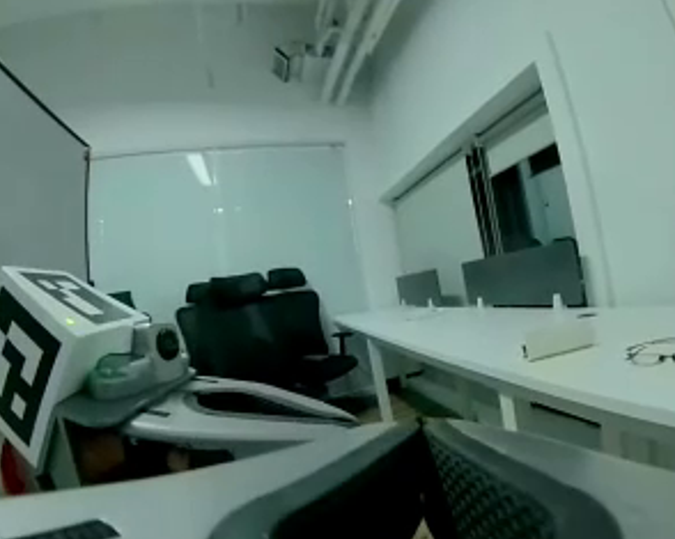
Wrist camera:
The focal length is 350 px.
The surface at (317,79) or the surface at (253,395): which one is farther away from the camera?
For the surface at (317,79) versus the surface at (253,395), the deeper object is the surface at (317,79).
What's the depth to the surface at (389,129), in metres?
The distance from the camera to the surface at (389,129) is 2.96 m.
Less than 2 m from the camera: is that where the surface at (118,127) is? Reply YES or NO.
NO
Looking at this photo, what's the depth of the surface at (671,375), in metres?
Seen from the camera, the surface at (671,375) lies at a depth of 0.36 m.
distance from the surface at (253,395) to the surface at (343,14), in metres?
Measured point to point, the surface at (253,395) and the surface at (343,14) are 3.25 m apart.
